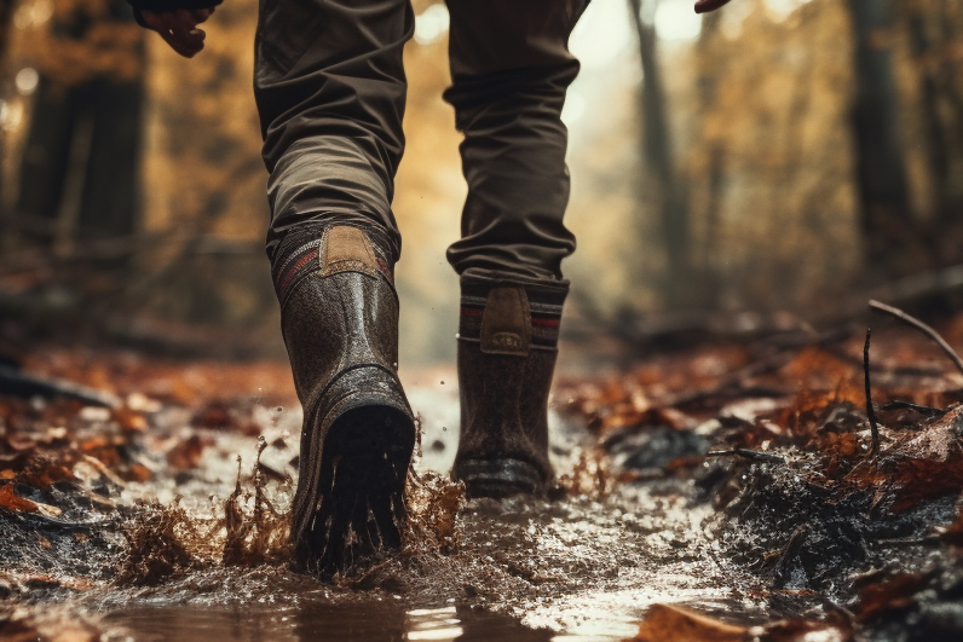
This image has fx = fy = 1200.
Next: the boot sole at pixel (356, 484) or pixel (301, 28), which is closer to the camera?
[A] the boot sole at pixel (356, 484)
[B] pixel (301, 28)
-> A
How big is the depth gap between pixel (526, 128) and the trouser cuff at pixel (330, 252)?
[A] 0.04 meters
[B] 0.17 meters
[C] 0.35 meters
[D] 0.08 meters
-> C
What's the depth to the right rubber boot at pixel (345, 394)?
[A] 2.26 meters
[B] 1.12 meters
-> B
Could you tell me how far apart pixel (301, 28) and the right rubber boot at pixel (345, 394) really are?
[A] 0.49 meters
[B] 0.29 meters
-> A
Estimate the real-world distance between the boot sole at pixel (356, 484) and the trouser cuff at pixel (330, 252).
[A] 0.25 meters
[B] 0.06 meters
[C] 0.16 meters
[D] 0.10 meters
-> A
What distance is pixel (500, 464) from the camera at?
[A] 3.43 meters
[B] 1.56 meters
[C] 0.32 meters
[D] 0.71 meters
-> B
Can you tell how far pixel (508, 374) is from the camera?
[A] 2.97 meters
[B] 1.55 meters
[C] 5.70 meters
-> B
